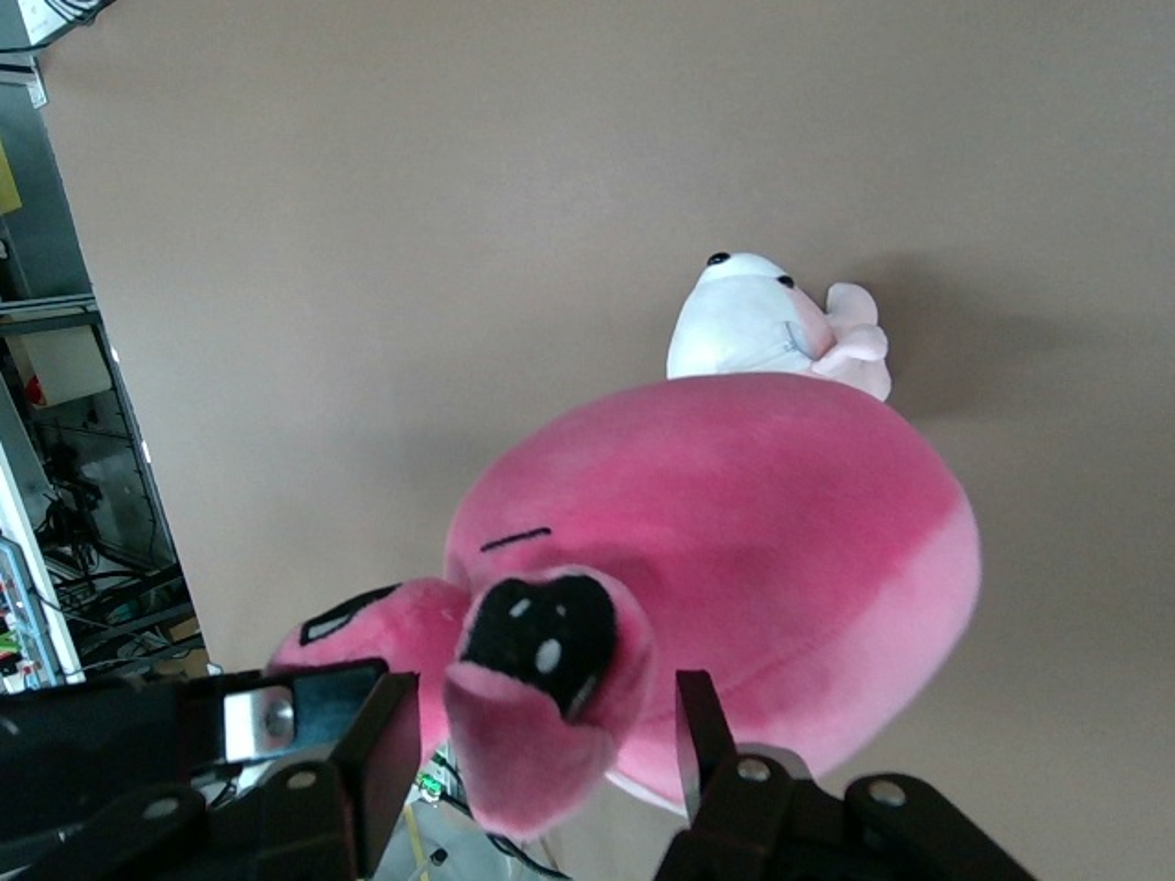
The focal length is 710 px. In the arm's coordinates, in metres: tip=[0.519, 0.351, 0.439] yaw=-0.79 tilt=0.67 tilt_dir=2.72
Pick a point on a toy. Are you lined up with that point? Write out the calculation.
Toy: at (735, 533)
Where the gripper would land, going straight down: (545, 701)
Gap right in the picture ≈ 0.018 m
Gap up in the picture ≈ 0.023 m
Picture right, in the arm's axes = (cos(yaw), sin(yaw)) = (cos(-0.79), sin(-0.79)) = (0.704, -0.710)
Picture up, in the arm's axes = (-sin(yaw), cos(yaw)) = (0.710, 0.704)
Move = gap right * picture right + gap up * picture up = 0.018 * (0.704, -0.710) + 0.023 * (0.710, 0.704) = (0.029, 0.003) m
Goal = tip + move = (0.519, 0.351) + (0.029, 0.003) = (0.548, 0.354) m
Length of the move = sqrt(0.029^2 + 0.003^2) = 0.029 m
Lined up (within 0.02 m)? 0.029 >= 0.02, so no
